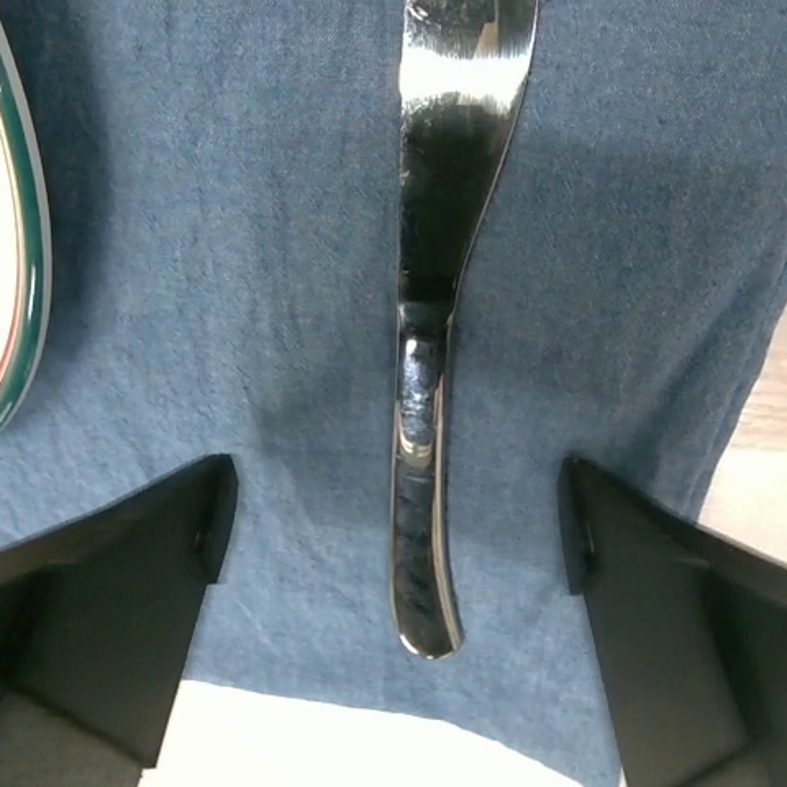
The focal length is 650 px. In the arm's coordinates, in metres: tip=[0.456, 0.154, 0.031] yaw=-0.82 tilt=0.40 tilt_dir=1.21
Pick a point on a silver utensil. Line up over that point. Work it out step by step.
Silver utensil: pixel (468, 48)
Going straight down, the gripper lands at: (400, 454)
Error right in the picture ≈ 0.013 m
Error up in the picture ≈ 0.087 m
Picture right, in the arm's axes = (cos(yaw), sin(yaw)) = (cos(-0.82), sin(-0.82)) = (0.682, -0.731)
Picture up, in the arm's axes = (-sin(yaw), cos(yaw)) = (0.731, 0.682)
Move = error right × picture right + error up × picture up = 0.013 × (0.682, -0.731) + 0.087 × (0.731, 0.682) = (0.072, 0.050) m
New position = tip + move = (0.456, 0.154) + (0.072, 0.050) = (0.528, 0.204) m
Length of the move = √(0.072² + 0.050²) = 0.088 m
Lined up to begin with (within 0.02 m)? 0.088 ≥ 0.02, so no
